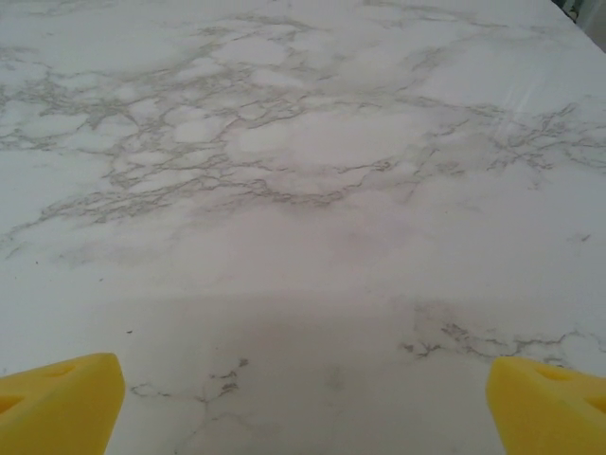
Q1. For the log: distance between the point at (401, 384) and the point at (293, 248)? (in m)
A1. 0.076 m.

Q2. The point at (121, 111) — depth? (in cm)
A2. 24.7 cm.

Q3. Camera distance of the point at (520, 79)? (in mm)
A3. 268 mm.

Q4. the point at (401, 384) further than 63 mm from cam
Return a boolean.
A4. True

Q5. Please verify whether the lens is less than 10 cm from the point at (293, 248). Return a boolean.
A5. False

